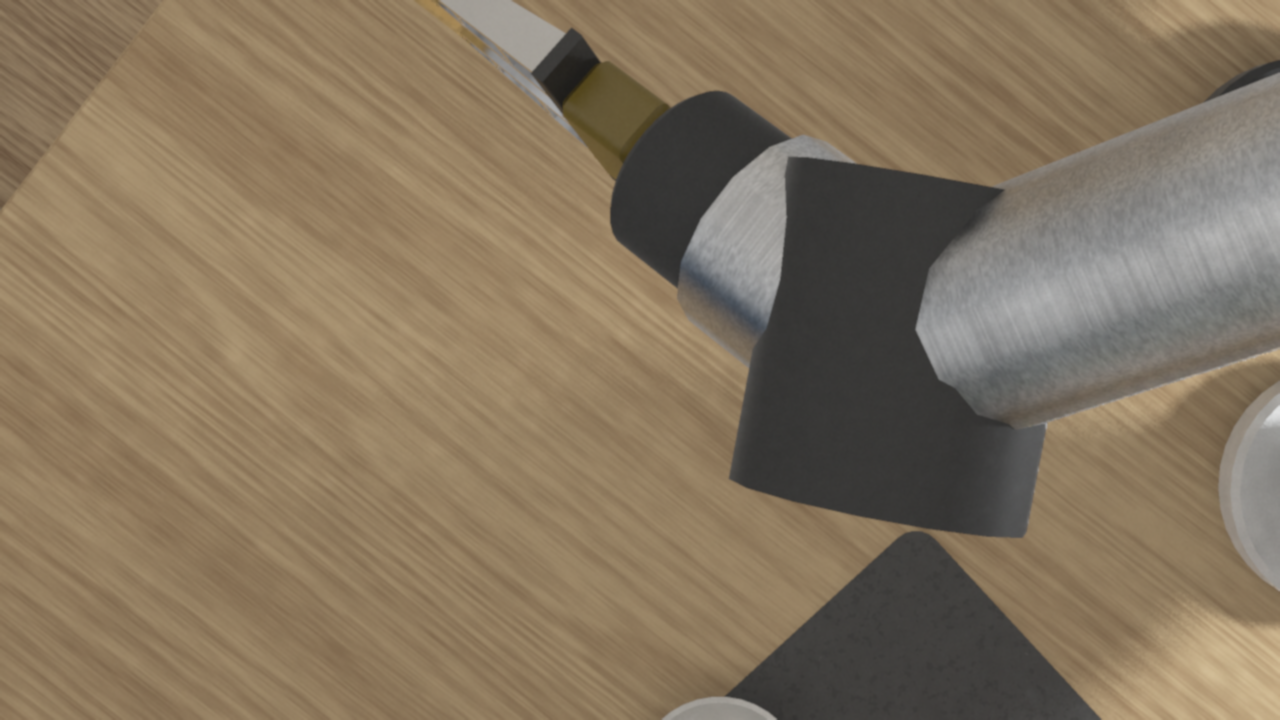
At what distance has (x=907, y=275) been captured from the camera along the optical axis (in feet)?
2.545

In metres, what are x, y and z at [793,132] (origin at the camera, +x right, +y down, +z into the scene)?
(0.080, -0.118, 1.298)

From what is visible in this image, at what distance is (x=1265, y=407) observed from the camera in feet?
4.174

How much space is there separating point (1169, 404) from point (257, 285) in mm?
479

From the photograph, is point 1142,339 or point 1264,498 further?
point 1264,498

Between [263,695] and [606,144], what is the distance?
0.552 metres

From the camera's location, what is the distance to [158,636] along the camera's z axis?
1.312m

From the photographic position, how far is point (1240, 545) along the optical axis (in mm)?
1284

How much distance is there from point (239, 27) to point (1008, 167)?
1.329 feet

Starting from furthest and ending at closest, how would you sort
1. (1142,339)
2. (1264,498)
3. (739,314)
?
1. (1264,498)
2. (739,314)
3. (1142,339)

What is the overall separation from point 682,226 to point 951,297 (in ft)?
0.359

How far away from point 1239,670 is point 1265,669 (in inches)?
0.54

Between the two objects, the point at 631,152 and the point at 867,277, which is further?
the point at 631,152

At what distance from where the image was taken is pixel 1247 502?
1271 mm

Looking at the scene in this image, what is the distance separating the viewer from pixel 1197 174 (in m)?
0.713

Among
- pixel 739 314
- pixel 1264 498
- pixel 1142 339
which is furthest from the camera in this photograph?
pixel 1264 498

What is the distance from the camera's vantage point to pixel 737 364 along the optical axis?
1.304m

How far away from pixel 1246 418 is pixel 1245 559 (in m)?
0.074

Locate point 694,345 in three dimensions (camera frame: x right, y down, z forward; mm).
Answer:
(28, -8, 1303)

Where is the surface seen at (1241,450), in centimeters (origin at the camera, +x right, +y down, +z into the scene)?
(30.6, 4.6, 127.2)

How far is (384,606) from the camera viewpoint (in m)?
1.311

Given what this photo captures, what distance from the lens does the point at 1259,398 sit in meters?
1.295

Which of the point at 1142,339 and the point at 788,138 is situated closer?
the point at 1142,339
